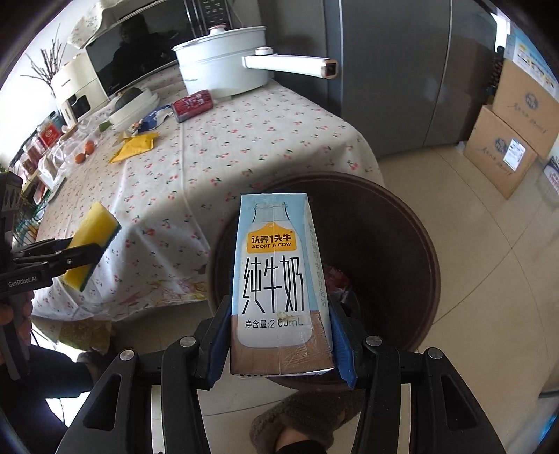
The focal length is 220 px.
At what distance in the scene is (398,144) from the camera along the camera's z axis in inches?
23.54

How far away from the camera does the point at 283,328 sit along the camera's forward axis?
0.299 ft

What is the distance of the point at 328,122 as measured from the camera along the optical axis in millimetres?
299

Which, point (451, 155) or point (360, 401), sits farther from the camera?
point (451, 155)

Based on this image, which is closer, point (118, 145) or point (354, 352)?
point (354, 352)

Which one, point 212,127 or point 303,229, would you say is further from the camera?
point 212,127

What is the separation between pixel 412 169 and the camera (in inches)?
25.12

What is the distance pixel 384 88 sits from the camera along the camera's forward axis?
404 millimetres

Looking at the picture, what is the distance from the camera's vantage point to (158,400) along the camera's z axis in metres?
0.380

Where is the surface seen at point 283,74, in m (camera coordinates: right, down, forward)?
(0.009, -0.659, 0.637)

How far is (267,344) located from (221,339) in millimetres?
20

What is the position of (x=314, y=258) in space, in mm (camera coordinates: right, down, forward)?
(18, 7, 116)

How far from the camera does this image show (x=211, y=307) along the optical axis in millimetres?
201

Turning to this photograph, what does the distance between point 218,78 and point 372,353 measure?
530 millimetres

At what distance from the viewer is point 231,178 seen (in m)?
0.246

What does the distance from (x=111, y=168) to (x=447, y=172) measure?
1.075 m

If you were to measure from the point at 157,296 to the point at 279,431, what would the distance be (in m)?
0.333

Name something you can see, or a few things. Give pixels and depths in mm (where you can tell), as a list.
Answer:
- grey fridge (401,70)
- sponge (93,240)
- open bin (401,244): 249 mm
- light blue milk carton (279,279): 107 mm
